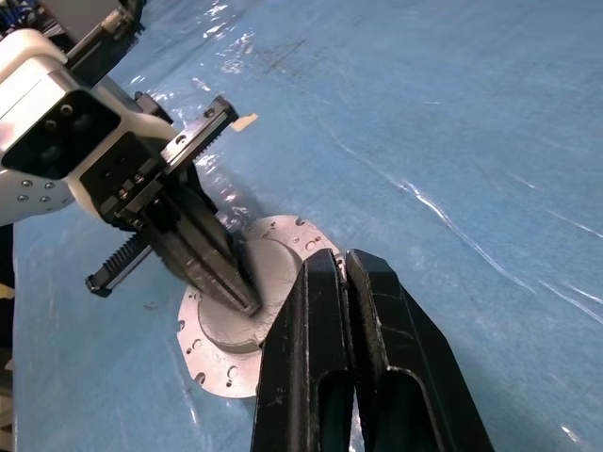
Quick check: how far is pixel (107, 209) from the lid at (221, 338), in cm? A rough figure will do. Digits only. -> 8
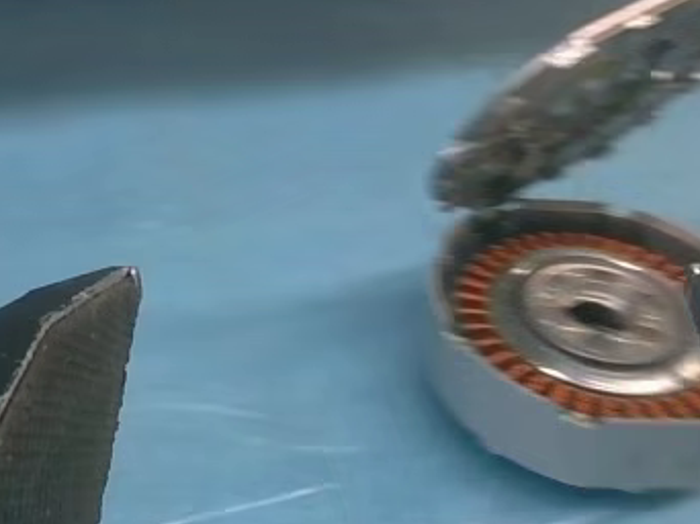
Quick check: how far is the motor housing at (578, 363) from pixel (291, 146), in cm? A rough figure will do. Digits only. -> 18
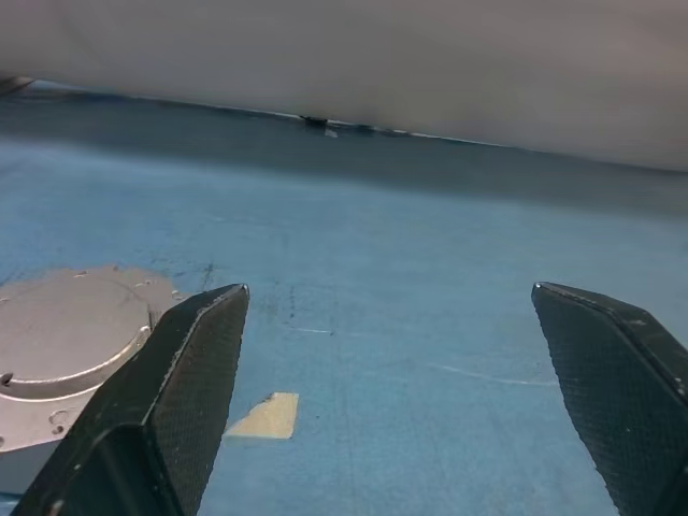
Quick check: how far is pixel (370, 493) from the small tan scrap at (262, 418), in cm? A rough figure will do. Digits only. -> 6
